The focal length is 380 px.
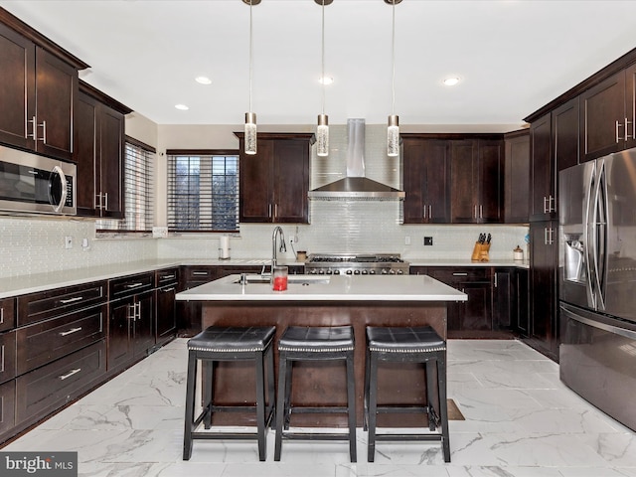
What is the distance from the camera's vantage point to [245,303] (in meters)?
2.47

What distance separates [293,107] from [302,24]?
171 cm

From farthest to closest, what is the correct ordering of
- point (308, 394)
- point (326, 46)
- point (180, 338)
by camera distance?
point (180, 338) > point (326, 46) > point (308, 394)

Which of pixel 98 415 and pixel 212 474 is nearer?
pixel 212 474

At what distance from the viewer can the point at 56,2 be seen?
7.81ft

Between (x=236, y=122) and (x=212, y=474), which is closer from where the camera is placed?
(x=212, y=474)

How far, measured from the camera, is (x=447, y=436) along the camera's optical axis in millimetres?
2105

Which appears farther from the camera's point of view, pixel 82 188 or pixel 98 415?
pixel 82 188

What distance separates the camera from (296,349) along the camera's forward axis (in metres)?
2.05

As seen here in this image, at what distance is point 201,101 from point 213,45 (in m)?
1.36

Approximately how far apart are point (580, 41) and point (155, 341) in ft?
15.1

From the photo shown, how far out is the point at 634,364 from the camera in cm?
239

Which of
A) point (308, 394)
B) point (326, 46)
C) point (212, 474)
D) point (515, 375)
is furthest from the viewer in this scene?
point (515, 375)

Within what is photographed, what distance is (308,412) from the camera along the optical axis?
228cm

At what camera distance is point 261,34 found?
8.97 feet

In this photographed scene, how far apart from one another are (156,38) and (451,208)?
3635 mm

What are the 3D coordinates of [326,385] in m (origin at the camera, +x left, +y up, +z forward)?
(-0.05, -0.94, 2.45)

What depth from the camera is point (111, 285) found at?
3281mm

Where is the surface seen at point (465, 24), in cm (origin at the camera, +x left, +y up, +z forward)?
(-100, 144, 259)

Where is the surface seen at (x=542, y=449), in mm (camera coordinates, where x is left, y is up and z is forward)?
(-1324, -1248, 2266)

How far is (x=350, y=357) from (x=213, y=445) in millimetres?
1025

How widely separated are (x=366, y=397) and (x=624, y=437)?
1.64 m

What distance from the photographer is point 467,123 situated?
4.89 meters
